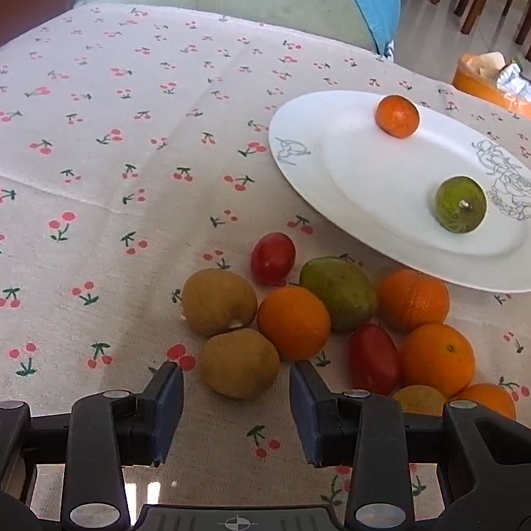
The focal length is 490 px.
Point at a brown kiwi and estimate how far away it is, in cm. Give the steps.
Pixel: (239, 363)
Edges: (201, 377), (277, 355)
Span in the image = √((277 − 201)² + (377 − 355)²) = 79 px
Actual span ≈ 2.9 cm
Distance from the camera = focal length × actual span ÷ span in the image = 490 × 2.9 ÷ 79 = 18.0 cm
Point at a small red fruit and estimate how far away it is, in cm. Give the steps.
Pixel: (273, 258)
Edges: (262, 285), (283, 234)
Span in the image = √((283 − 262)² + (285 − 234)²) = 55 px
Actual span ≈ 2.5 cm
Distance from the camera = focal length × actual span ÷ span in the image = 490 × 2.5 ÷ 55 = 22.3 cm
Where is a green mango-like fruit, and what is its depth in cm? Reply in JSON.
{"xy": [338, 285], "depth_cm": 20.0}
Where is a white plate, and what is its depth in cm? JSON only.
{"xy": [343, 196], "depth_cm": 26.0}
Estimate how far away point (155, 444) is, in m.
0.096
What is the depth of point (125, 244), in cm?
22.2
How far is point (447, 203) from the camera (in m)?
0.257
